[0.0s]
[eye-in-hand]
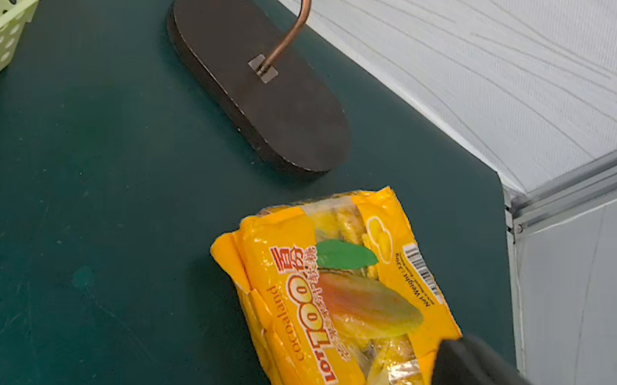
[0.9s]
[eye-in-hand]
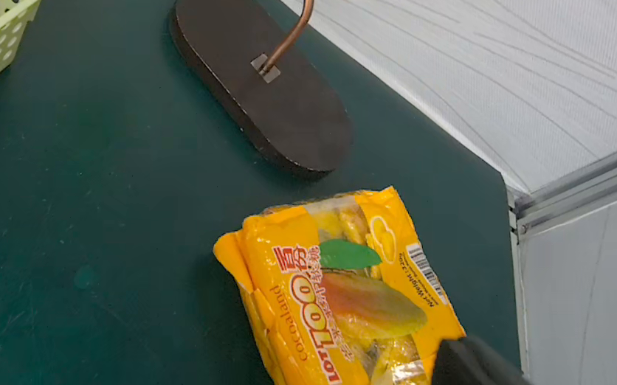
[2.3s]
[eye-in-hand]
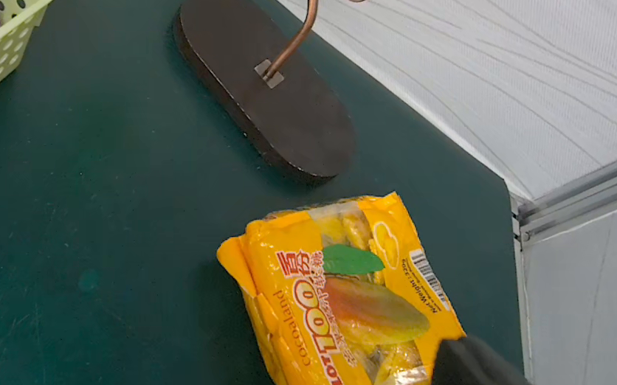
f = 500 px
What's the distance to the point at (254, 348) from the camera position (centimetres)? Approximately 38.7cm.
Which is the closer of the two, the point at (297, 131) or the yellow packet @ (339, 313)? The yellow packet @ (339, 313).
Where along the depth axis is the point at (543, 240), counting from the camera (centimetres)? Approximately 73.9cm.
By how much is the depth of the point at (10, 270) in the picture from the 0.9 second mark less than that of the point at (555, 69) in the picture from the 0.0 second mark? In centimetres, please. 31.2cm.
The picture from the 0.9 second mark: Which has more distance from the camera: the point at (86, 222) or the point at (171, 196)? The point at (171, 196).
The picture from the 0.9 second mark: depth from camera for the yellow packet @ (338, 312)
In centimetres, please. Approximately 38.6cm.
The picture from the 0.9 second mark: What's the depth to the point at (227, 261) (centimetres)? Approximately 35.7cm.
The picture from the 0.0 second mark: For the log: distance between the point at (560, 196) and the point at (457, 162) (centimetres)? Approximately 12.7cm.
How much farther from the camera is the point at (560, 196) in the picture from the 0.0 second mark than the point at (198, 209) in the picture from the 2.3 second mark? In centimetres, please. 30.6cm.
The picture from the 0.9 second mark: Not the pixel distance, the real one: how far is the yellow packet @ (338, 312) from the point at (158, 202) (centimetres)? Approximately 14.7cm.
